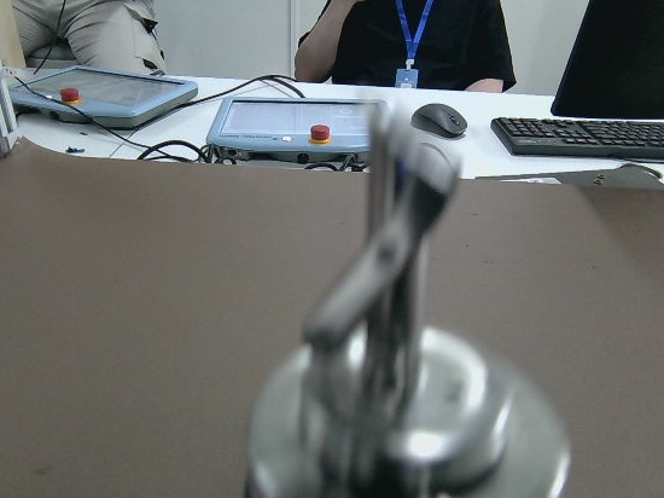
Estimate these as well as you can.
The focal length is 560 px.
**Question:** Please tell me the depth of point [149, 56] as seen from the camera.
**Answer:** It's 139.8 cm away.

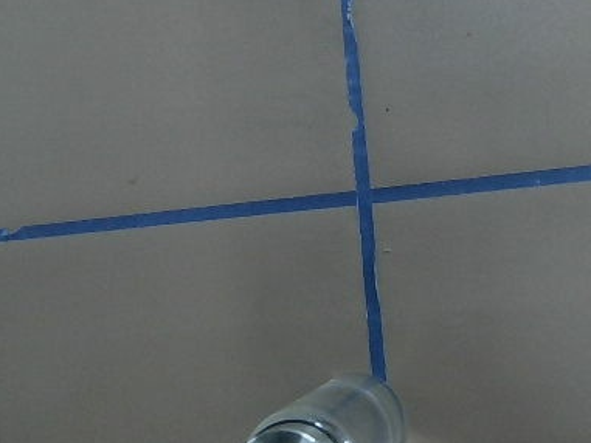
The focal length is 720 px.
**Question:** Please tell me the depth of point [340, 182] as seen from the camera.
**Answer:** It's 48.2 cm away.

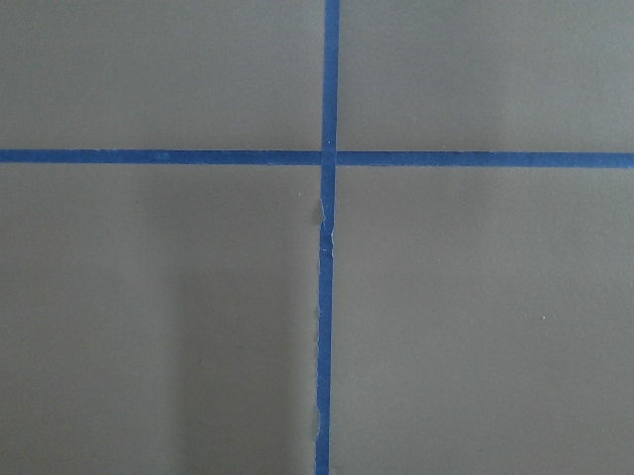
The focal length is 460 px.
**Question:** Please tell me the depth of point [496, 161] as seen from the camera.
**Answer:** It's 31.6 cm away.

